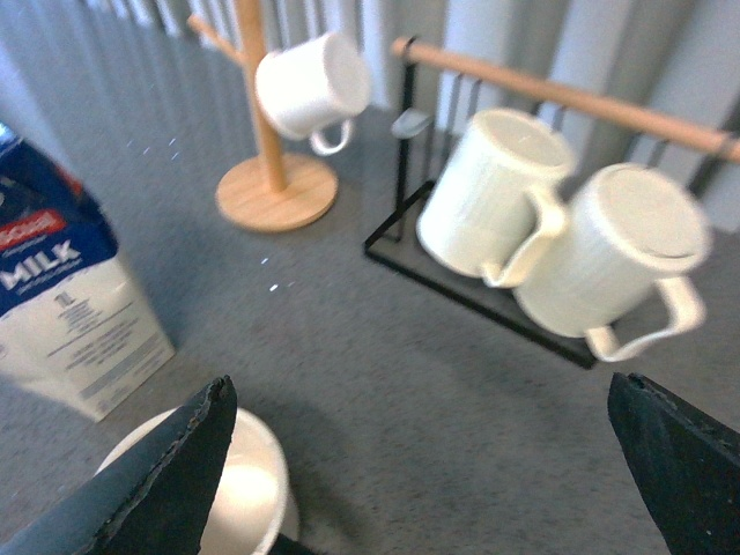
Question: Hand placement for shoving the wooden mug tree toward the gripper: right or left side of it, from the camera's view?
(A) left
(B) right
Answer: A

Question: Which direction in the camera image, left or right, would you advise sending the gripper so it ends up farther from the wooden mug tree?
(A) right
(B) left
Answer: A

